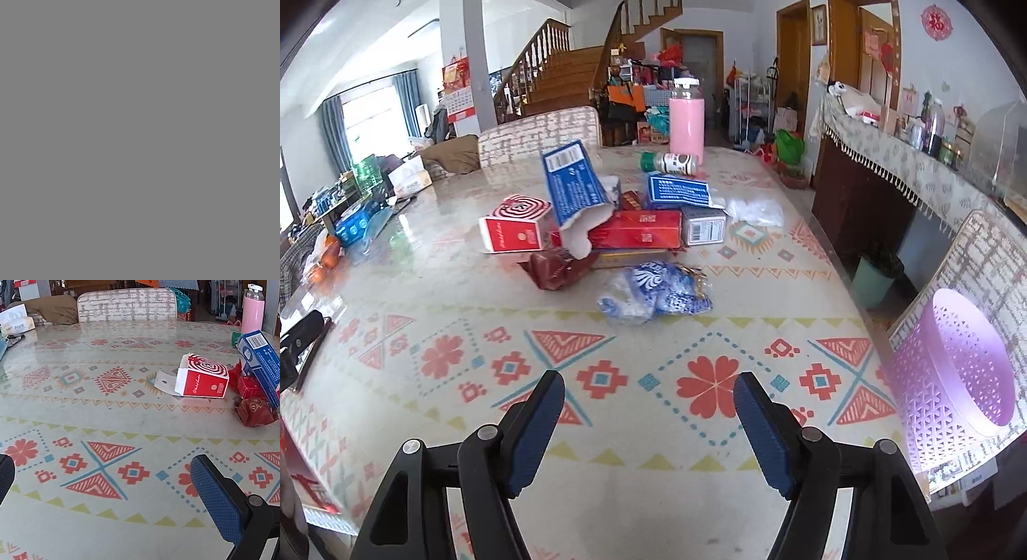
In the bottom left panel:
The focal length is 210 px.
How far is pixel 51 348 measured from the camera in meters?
0.561

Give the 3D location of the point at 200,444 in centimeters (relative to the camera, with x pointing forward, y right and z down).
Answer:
(28.2, 8.5, 3.6)

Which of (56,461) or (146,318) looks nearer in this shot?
(56,461)

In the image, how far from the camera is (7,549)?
158 millimetres

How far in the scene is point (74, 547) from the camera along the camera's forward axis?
17.5 cm

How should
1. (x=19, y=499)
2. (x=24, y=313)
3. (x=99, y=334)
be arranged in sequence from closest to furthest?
(x=19, y=499) < (x=99, y=334) < (x=24, y=313)

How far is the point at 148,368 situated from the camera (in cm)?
44.2

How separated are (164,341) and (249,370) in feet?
0.994

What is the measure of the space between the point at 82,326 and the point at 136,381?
0.473 metres

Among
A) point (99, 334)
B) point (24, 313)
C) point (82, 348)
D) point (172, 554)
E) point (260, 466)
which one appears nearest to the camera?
point (172, 554)

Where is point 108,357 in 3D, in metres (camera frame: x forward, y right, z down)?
(0.496, -0.077, -0.157)

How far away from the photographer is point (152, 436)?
295 millimetres

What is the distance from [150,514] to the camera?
0.684 feet

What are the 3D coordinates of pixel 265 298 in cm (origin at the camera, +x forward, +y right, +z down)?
(236.1, 205.9, -172.9)

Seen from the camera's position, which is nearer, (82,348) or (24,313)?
(82,348)

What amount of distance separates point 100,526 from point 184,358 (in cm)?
31.2

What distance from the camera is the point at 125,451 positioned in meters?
0.275

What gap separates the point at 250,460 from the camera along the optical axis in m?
0.255

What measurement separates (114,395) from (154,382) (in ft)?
0.276

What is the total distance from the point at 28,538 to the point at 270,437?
0.354 meters

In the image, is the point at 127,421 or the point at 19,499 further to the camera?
the point at 127,421

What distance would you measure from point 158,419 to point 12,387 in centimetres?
32.7

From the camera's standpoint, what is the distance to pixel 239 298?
10.342ft
